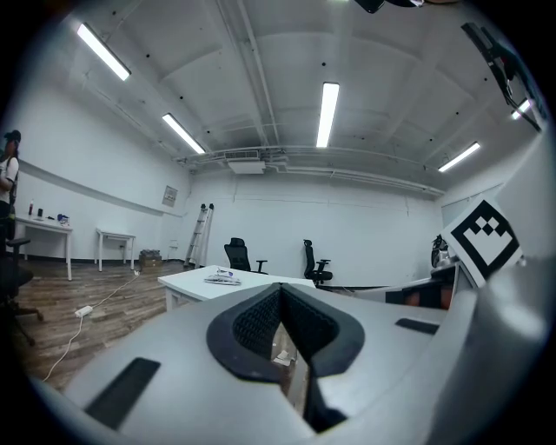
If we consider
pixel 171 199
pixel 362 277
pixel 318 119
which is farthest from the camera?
pixel 171 199

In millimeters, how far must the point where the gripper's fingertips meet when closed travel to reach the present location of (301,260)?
3031

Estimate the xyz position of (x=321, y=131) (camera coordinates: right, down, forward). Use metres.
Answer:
(0.682, -1.400, 1.744)

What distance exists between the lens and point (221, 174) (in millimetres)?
3698

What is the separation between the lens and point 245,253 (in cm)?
249.2

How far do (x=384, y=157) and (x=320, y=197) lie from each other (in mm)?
2191

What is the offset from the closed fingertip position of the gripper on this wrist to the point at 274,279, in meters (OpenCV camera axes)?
(-0.036, 0.381, 0.829)

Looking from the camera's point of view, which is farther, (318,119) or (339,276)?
(339,276)

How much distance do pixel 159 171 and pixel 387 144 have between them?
597.7 centimetres

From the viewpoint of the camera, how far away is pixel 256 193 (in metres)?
3.417

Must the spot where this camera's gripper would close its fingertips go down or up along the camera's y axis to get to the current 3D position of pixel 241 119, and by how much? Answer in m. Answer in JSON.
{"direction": "up", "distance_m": 2.182}

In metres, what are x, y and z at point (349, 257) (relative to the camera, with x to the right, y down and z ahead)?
(1.700, 0.852, 2.824)

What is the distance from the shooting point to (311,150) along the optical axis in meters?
2.808

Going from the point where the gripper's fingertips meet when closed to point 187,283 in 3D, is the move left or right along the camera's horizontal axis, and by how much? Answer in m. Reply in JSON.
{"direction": "left", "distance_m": 0.493}

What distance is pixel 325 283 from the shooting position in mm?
2792

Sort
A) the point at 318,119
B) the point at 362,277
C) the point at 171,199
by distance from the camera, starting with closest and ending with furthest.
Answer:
the point at 318,119, the point at 362,277, the point at 171,199

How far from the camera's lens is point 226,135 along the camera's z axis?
2.696 metres

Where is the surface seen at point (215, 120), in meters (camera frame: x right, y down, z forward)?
(-1.321, -2.168, 2.233)

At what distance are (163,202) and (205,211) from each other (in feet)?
3.970

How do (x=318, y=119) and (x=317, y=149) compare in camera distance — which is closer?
(x=318, y=119)

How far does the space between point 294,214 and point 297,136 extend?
6.229 feet

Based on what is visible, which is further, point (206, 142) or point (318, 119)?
point (206, 142)

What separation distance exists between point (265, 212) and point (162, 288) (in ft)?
8.702

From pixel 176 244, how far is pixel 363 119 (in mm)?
5859

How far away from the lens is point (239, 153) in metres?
2.710

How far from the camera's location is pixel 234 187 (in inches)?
139.67

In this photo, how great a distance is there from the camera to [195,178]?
3.819 m
